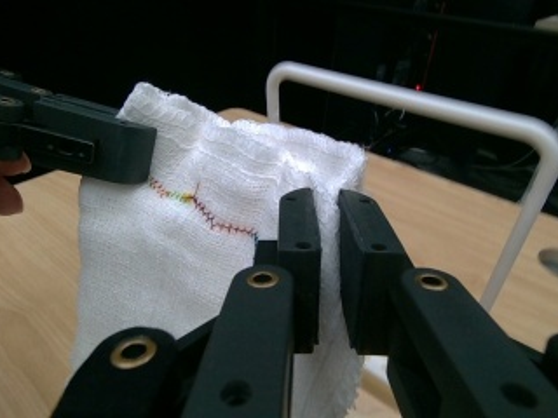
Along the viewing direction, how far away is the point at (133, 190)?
Around 15.2 cm.

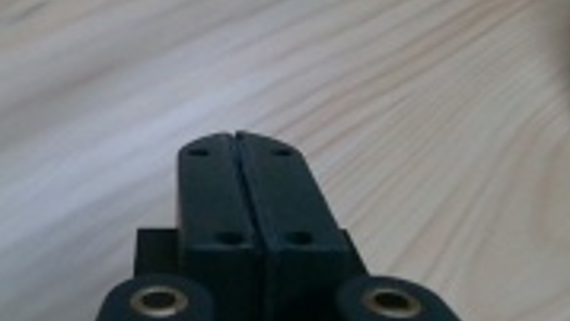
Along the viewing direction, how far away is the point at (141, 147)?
Around 13.6 cm.

